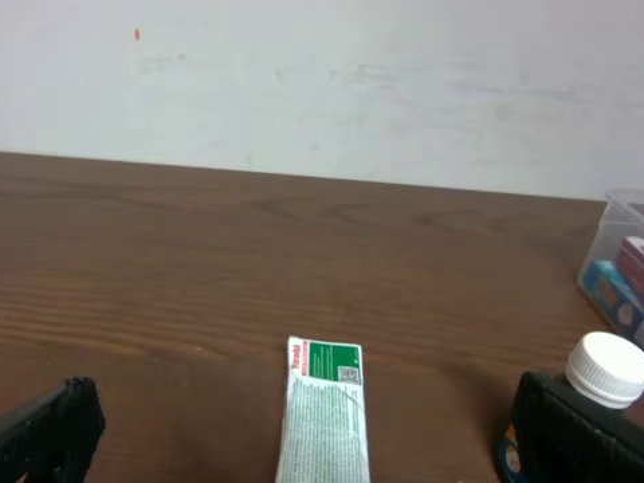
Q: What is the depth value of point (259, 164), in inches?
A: approximately 24.0 inches
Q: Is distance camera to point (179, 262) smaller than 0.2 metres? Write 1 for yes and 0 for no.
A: 0
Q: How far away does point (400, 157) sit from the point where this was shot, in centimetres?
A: approximately 60.6 centimetres
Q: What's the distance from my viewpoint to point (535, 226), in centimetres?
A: approximately 56.5 centimetres
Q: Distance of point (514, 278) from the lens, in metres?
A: approximately 0.456 metres
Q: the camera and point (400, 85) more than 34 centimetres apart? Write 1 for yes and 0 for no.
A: 1
